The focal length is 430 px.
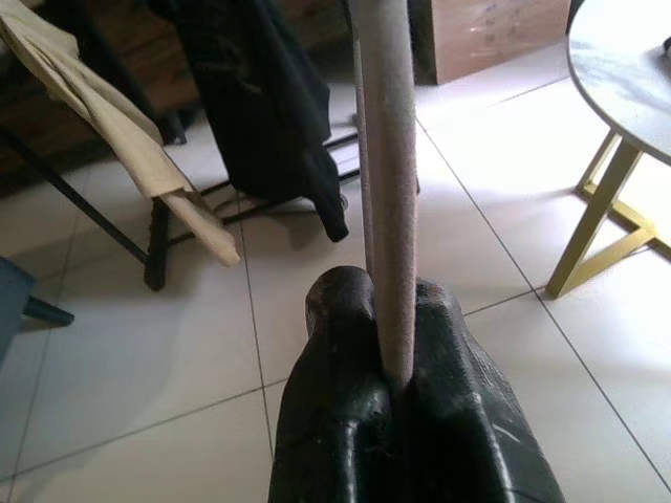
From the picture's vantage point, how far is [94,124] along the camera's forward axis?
0.657 metres

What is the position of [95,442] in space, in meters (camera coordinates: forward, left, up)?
(0.848, 0.500, -0.396)

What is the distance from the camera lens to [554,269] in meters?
0.834

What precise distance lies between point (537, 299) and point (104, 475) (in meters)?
0.913

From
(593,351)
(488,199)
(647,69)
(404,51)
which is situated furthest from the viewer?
(488,199)

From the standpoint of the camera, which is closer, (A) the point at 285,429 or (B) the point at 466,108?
(A) the point at 285,429

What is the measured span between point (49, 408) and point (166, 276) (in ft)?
1.240

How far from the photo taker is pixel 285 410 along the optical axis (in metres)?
0.066

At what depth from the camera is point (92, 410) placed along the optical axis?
888mm

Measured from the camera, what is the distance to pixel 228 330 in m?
0.920

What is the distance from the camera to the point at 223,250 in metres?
0.924

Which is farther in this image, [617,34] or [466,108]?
[466,108]

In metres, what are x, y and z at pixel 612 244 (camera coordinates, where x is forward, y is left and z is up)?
(0.818, -0.539, 0.010)

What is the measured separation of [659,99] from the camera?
0.417 metres

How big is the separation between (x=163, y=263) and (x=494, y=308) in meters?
0.784

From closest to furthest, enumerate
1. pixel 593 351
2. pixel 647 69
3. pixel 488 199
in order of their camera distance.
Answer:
pixel 647 69 < pixel 593 351 < pixel 488 199

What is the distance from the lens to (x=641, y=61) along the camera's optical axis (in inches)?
17.94

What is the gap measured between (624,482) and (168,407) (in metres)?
0.811

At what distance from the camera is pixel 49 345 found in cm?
102.1

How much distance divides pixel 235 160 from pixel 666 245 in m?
0.890

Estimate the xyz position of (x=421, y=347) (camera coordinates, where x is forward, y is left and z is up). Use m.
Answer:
(0.065, -0.013, -0.015)

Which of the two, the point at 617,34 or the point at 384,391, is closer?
the point at 384,391

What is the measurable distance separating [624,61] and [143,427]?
0.993 m
